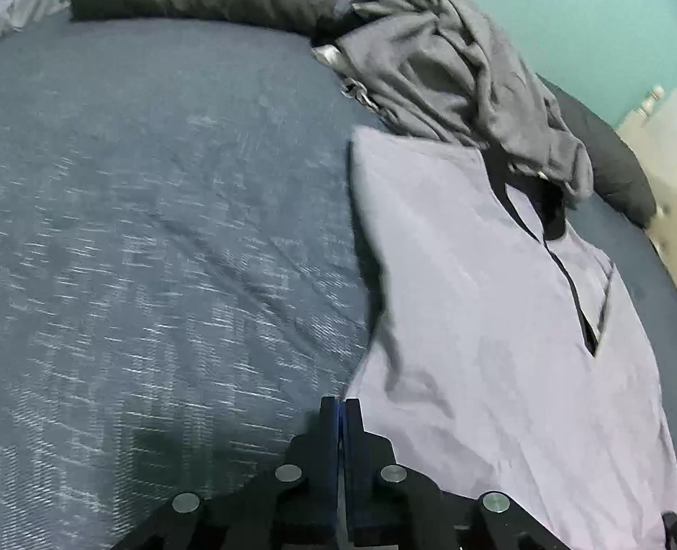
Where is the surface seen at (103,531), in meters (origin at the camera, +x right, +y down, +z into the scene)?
(-0.086, 0.089, 0.068)

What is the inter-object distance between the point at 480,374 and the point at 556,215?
1.096ft

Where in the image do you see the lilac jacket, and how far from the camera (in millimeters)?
(498,328), 186 millimeters

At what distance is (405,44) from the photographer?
337 millimetres

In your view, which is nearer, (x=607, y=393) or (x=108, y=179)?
(x=108, y=179)

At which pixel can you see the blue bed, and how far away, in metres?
(120,220), 0.150 metres

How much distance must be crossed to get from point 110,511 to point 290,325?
0.381 feet

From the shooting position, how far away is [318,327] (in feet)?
0.521

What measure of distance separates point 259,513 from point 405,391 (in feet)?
0.307

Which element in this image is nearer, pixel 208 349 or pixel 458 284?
pixel 208 349

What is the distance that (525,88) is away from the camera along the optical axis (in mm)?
408

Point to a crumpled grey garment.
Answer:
(455, 76)

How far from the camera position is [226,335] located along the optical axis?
13.7cm

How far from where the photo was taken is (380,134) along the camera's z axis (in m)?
0.266

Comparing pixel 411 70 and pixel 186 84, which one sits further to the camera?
pixel 411 70

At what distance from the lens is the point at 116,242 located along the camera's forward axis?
14.1 centimetres

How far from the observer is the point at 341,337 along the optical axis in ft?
0.528

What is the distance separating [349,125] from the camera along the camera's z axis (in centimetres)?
31.2

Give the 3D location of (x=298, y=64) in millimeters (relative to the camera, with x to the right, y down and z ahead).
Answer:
(-54, -298, 392)

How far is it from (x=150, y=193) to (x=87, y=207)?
40mm
